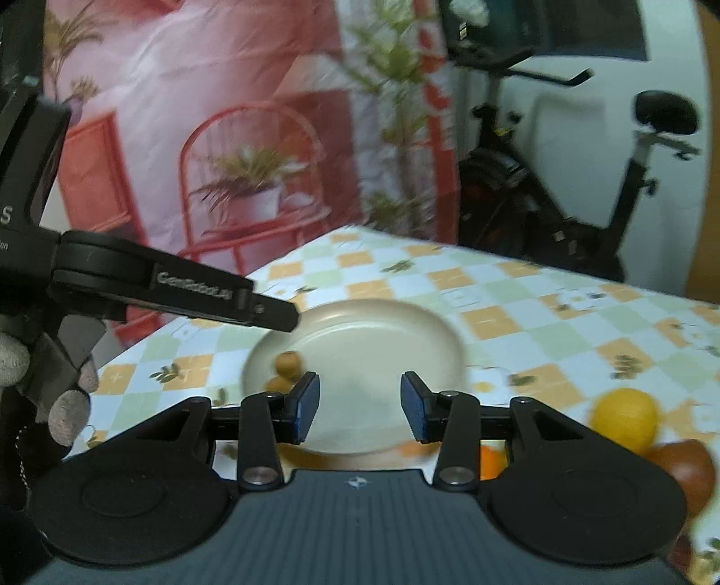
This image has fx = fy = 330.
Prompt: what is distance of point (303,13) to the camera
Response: 27.3 in

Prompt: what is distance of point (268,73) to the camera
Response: 29.2 in

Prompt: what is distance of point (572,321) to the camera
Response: 12.7 in

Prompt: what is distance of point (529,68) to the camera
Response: 39.9 in

